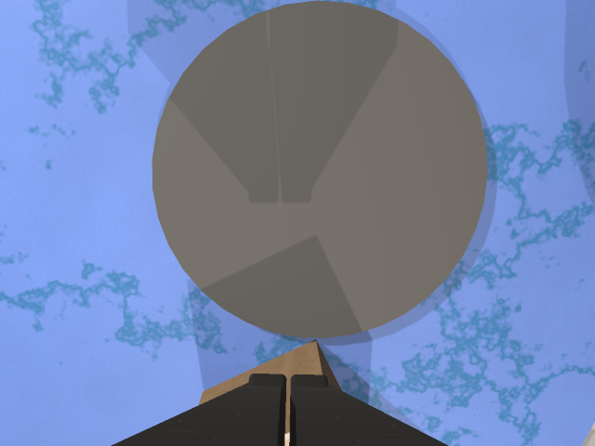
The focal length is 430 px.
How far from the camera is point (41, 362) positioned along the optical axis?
140 millimetres

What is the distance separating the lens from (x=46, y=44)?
0.123 metres

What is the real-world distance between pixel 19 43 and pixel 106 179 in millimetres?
44

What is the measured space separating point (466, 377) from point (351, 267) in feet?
0.190

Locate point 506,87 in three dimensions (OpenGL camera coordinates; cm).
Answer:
(6.3, 4.1, -13.0)

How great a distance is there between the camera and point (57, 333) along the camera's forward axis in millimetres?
138

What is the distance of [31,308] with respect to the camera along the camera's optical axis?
0.136m

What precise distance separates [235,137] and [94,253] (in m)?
0.058

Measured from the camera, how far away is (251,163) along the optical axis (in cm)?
12.7

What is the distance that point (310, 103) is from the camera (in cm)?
12.4

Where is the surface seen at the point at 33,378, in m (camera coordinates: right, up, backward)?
(-0.086, -0.051, -0.141)

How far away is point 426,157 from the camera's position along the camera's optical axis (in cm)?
12.9

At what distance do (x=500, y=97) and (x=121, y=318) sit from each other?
13.7 cm

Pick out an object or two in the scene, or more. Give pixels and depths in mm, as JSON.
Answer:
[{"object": "coaster", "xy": [319, 169], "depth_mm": 128}]

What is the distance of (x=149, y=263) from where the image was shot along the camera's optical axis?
0.135m

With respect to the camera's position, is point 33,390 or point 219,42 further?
point 33,390
